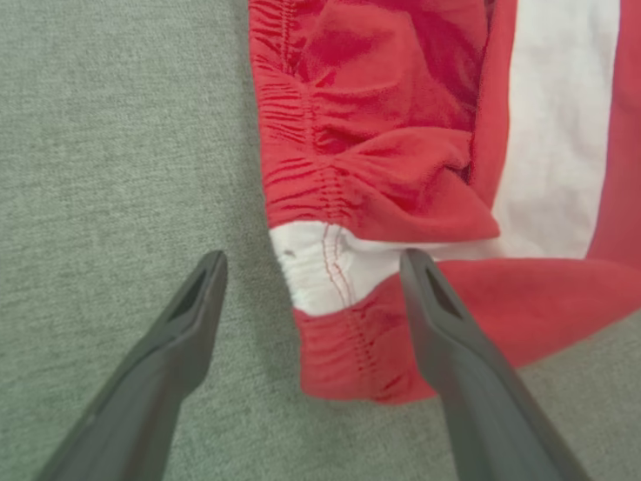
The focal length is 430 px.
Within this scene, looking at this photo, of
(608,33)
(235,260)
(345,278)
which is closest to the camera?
(345,278)

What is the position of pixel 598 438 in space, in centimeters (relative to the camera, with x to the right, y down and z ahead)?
(10.0, 7.2, 14.8)

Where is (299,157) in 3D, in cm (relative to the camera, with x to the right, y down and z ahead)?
(-0.6, -2.4, 12.1)

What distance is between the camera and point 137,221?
0.431ft

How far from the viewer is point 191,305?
0.295ft

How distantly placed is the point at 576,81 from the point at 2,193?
19.9cm

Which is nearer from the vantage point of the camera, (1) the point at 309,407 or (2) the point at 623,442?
(1) the point at 309,407

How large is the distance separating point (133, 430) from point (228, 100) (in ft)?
0.430

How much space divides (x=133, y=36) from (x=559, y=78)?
0.166 meters

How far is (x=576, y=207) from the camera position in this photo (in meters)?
0.147

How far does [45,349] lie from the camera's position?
0.109 m

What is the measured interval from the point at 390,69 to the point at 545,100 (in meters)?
0.061

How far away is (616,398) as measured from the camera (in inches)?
6.21

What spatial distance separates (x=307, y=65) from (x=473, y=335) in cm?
11.4

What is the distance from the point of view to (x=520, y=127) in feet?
0.505

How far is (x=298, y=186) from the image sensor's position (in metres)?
0.111

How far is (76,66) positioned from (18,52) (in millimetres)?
21

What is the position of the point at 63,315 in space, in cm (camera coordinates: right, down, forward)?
(-7.1, 2.1, 11.4)

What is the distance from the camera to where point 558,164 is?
0.150 m

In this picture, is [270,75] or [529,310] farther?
[270,75]

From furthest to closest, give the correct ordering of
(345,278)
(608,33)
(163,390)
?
(608,33)
(345,278)
(163,390)

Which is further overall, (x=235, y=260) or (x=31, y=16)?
(x=31, y=16)

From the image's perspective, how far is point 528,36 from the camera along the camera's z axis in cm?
16.2
